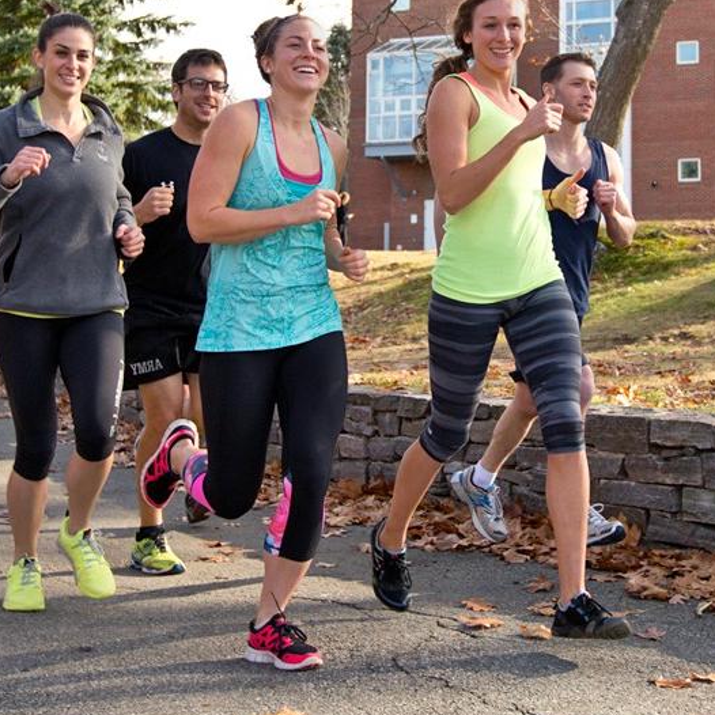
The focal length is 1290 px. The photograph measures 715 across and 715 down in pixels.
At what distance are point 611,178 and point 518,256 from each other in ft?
5.90

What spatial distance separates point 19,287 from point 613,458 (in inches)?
122

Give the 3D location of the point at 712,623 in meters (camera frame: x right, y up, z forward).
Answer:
(1.38, -1.03, 5.06)

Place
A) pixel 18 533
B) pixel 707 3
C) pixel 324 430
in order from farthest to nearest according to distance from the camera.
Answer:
pixel 707 3
pixel 18 533
pixel 324 430

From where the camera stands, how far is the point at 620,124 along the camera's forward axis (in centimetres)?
1737

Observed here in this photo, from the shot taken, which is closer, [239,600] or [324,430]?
[324,430]

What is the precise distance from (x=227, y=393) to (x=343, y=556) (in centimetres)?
232

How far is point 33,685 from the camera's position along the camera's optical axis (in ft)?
13.2

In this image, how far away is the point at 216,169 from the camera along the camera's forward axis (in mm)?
4359

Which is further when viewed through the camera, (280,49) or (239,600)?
(239,600)

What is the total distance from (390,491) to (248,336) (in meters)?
3.77

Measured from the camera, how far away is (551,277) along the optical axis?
4798mm

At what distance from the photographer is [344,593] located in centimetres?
556

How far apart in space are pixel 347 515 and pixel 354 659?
3082mm

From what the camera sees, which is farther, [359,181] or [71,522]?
[359,181]

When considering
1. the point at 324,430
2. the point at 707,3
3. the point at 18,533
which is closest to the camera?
the point at 324,430

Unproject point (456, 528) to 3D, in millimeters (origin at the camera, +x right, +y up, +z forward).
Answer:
(533, -923, 7019)

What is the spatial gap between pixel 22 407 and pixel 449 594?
6.47ft

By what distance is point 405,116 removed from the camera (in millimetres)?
51165

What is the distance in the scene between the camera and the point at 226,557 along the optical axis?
633 cm

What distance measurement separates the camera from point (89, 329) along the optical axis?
5033 mm

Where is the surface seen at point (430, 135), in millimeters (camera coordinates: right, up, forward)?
(273, 835, 4834)

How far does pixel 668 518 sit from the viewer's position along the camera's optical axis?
20.3 feet
